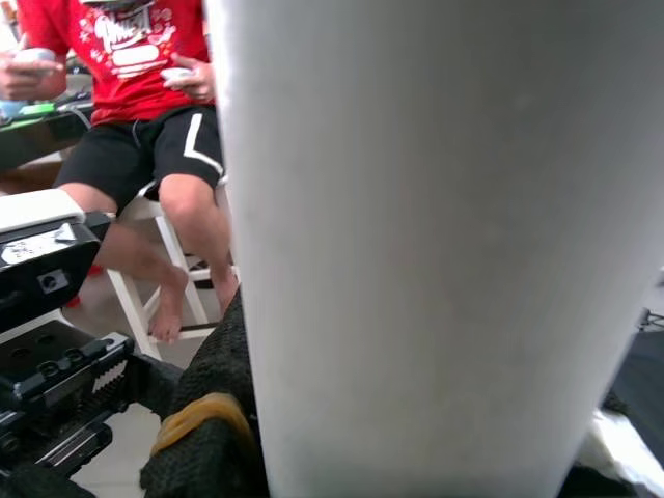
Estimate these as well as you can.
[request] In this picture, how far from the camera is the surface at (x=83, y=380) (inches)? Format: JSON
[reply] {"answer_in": 6}
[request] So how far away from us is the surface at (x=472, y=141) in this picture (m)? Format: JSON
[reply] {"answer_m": 0.04}
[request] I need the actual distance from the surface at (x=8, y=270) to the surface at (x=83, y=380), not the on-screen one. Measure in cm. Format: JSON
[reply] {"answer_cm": 6}
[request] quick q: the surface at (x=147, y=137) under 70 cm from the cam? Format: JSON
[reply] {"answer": false}
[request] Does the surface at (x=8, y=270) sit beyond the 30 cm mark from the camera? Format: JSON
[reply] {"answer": false}
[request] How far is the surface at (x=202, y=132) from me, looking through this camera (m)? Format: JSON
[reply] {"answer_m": 1.03}
